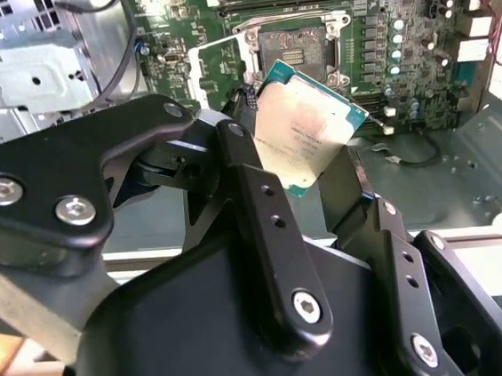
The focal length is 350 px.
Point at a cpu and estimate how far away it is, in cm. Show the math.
Pixel: (305, 136)
Opposite edges: (257, 92), (334, 157)
Apparent size = √((334 − 257)² + (157 − 92)²) = 101 px
Physical size ≈ 4.6 cm
Distance = focal length × physical size ÷ apparent size = 350 × 4.6 ÷ 101 = 15.9 cm
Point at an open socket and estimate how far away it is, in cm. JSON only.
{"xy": [292, 48], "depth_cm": 31.6}
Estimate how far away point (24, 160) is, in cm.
6.9
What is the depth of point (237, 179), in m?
0.091
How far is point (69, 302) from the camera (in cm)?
6.1
